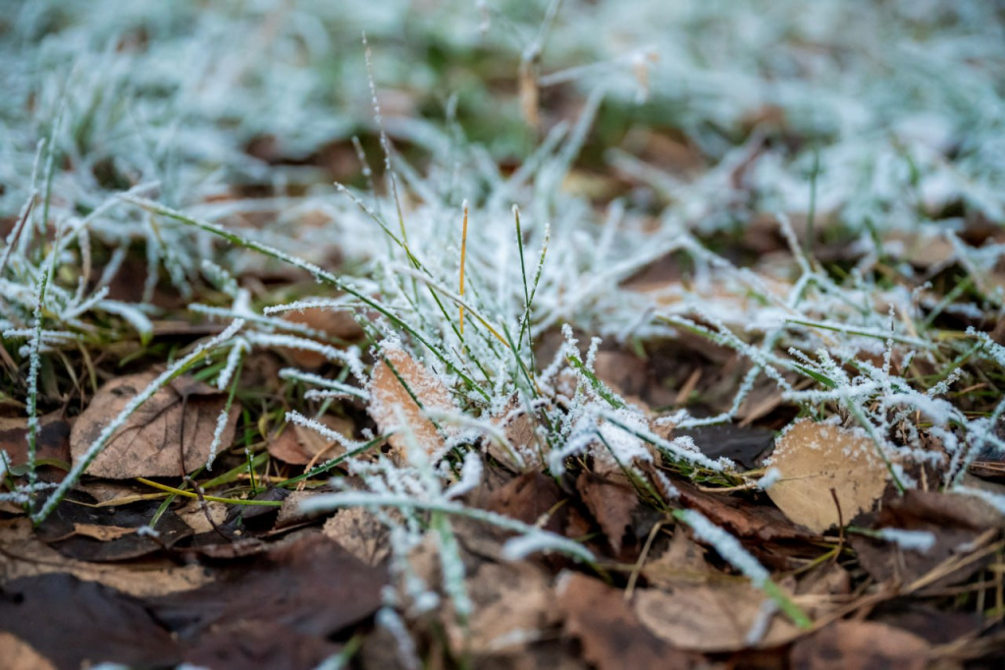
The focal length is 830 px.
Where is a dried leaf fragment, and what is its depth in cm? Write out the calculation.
Location: (710, 616)
Edge pixels: (635, 608), (798, 630)
Span in pixels = √((798 - 635)² + (630 - 608)²) = 164 px
Physical span ≈ 3.6 cm
Depth = focal length · physical span / span in pixels = 830 · 3.6 / 164 = 18.2 cm
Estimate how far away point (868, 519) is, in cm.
20.6
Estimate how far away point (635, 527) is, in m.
0.205
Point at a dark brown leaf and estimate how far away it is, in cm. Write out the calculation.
Location: (282, 593)
Edge pixels: (155, 612), (386, 576)
Span in pixels = √((386 - 155)² + (612 - 576)²) = 234 px
Physical span ≈ 5.4 cm
Depth = focal length · physical span / span in pixels = 830 · 5.4 / 234 = 19.2 cm
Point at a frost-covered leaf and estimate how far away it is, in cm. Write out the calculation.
Location: (152, 427)
Edge pixels: (70, 442), (240, 412)
Span in pixels = √((240 - 70)² + (442 - 412)²) = 173 px
Physical span ≈ 5.3 cm
Depth = focal length · physical span / span in pixels = 830 · 5.3 / 173 = 25.4 cm
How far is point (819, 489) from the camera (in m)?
0.214
